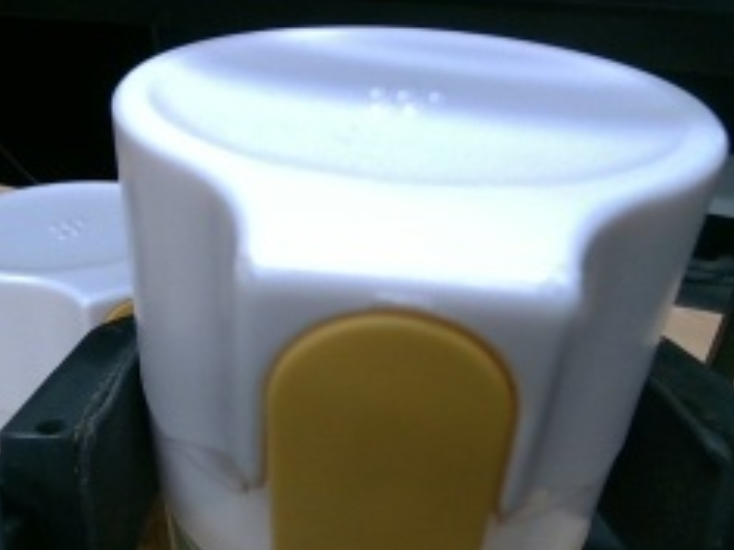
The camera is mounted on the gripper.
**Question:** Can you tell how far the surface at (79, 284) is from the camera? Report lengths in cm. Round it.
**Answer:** 10 cm

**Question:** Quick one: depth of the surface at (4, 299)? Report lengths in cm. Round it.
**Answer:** 11 cm

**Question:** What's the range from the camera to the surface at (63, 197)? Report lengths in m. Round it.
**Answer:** 0.14 m

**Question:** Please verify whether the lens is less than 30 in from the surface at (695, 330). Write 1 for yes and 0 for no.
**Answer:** 1

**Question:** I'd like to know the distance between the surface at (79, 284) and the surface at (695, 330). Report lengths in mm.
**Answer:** 355 mm

